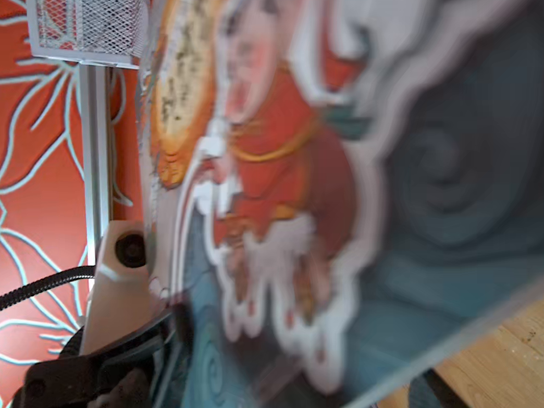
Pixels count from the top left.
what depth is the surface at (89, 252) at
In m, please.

around 0.519 meters

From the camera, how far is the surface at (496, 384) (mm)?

around 330 millimeters

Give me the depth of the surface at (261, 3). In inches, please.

around 3.7 inches

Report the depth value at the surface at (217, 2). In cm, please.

around 12.1 centimeters

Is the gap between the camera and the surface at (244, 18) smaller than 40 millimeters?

nope

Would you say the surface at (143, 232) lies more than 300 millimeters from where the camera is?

nope

